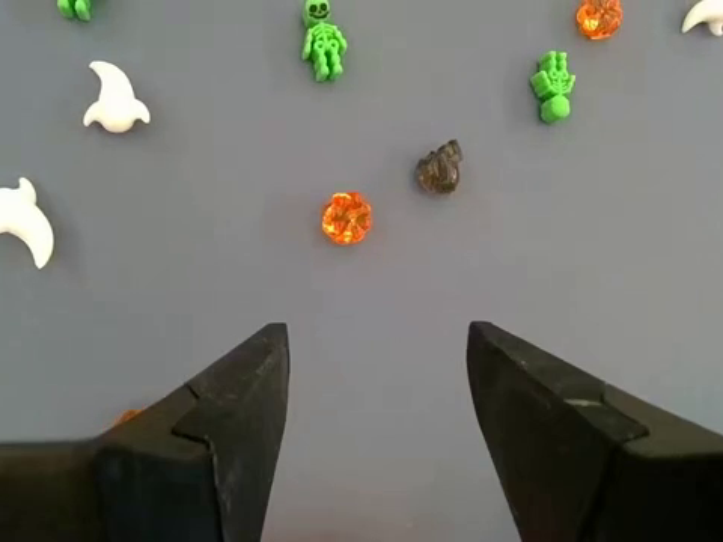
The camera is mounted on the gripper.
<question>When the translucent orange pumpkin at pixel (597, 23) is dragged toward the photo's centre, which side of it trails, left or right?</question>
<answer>right</answer>
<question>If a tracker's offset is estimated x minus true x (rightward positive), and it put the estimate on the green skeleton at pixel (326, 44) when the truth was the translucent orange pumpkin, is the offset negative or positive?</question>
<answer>negative</answer>
